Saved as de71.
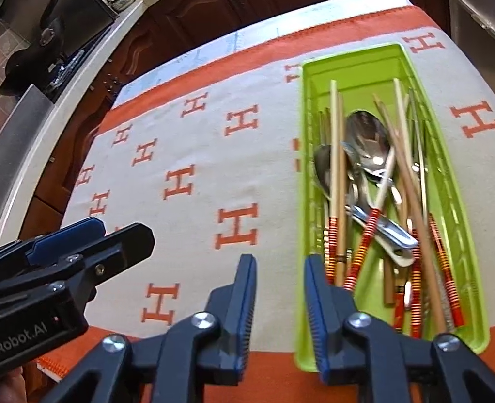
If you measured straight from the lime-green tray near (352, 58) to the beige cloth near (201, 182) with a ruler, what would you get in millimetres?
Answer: 224 mm
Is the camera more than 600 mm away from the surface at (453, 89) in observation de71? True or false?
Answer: false
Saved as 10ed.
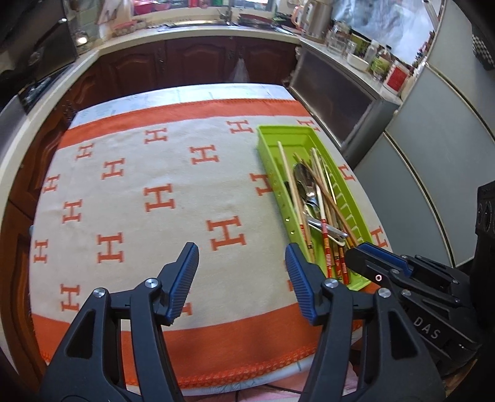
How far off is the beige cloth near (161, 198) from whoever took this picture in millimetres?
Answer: 273 mm
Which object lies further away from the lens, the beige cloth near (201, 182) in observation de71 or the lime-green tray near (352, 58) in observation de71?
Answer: the beige cloth
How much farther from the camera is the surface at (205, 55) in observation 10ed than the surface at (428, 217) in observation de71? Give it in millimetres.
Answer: 589 mm
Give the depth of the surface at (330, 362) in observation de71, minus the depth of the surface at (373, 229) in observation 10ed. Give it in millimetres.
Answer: -220 mm
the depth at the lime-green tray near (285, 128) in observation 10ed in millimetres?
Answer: 339 mm
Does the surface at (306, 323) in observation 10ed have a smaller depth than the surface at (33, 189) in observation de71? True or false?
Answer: true
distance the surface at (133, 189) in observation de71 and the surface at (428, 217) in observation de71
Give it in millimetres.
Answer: 373 mm
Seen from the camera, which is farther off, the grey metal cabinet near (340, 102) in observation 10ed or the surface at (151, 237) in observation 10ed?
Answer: the grey metal cabinet near (340, 102) in observation 10ed
